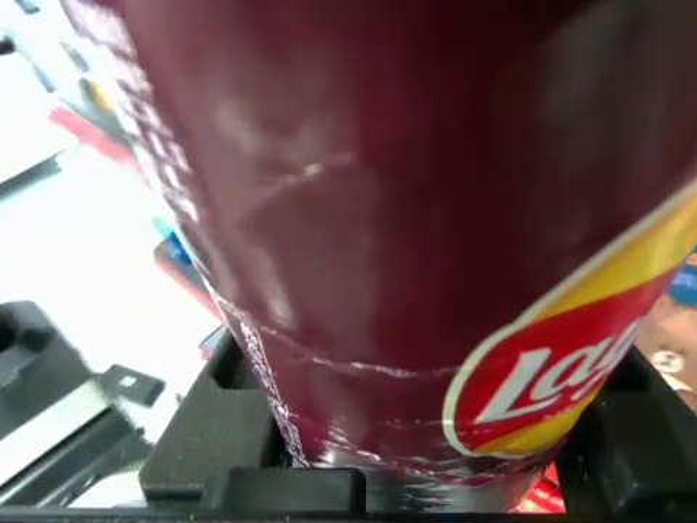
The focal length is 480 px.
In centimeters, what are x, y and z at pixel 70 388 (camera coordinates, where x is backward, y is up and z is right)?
(-52.1, -13.7, -29.8)

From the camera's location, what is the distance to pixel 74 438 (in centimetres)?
47.7

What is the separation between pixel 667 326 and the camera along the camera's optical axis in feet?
0.996

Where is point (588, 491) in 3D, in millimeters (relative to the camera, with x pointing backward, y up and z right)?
(-79, -41, 43)

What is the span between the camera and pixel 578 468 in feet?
0.274

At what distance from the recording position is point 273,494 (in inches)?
2.64

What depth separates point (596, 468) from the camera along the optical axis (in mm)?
77

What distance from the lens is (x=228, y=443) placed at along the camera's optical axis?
78 mm

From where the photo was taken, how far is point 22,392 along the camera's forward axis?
512mm

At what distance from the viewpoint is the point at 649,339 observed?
0.313 m

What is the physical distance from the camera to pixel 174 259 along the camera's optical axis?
1088 millimetres
